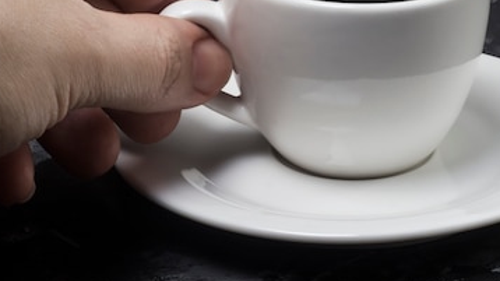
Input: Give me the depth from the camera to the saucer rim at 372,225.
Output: about 45.2 cm
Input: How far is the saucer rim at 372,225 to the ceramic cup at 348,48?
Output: about 4.5 cm
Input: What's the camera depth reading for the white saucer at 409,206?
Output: about 48.4 cm
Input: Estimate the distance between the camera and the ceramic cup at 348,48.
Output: about 47.0 cm
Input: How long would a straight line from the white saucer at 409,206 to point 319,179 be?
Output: about 2.8 cm
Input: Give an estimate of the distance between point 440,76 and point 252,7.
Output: about 4.9 cm
